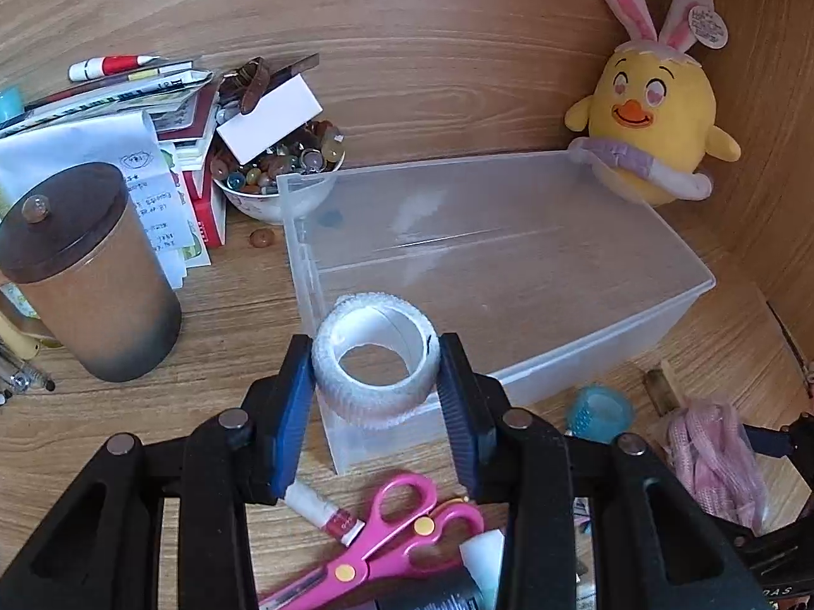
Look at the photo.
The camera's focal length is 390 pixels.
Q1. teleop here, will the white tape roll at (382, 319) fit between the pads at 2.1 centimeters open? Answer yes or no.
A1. no

